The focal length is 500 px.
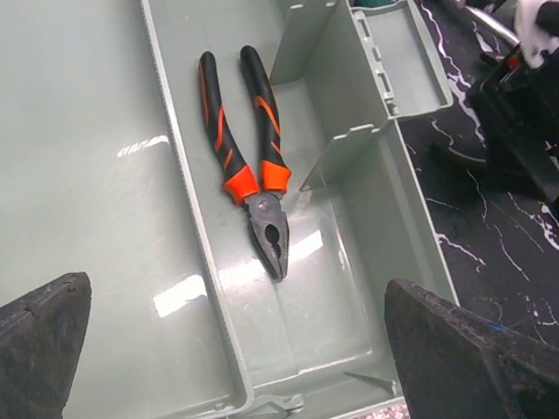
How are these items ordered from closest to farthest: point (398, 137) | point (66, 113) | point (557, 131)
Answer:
point (66, 113) < point (398, 137) < point (557, 131)

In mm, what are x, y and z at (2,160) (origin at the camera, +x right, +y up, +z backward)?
(-151, 27, -263)

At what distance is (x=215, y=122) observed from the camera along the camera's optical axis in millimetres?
403

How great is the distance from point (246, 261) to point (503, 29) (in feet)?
1.105

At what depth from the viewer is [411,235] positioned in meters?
0.325

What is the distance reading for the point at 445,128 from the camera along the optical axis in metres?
0.463

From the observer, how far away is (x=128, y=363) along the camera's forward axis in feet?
0.795

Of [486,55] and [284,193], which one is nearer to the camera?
[284,193]

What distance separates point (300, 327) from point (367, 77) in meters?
0.189

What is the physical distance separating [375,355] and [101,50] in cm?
28.4

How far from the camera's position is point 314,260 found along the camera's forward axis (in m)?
0.402

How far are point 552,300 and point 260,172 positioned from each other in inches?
10.40

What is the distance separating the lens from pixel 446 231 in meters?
0.433

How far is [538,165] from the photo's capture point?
0.372 meters

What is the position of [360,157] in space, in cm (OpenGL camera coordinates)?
(5.8, 3.8, -37.0)

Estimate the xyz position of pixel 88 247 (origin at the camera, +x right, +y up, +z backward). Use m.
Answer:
(-0.100, -0.020, -0.256)

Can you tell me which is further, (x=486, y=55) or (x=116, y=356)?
(x=486, y=55)

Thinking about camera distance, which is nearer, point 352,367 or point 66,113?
point 66,113

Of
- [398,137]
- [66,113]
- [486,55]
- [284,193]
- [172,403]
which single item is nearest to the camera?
[172,403]

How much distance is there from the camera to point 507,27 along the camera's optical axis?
19.86 inches

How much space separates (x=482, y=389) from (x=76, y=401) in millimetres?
205

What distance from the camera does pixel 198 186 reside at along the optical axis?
0.405 meters

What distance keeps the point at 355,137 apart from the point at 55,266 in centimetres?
19.9
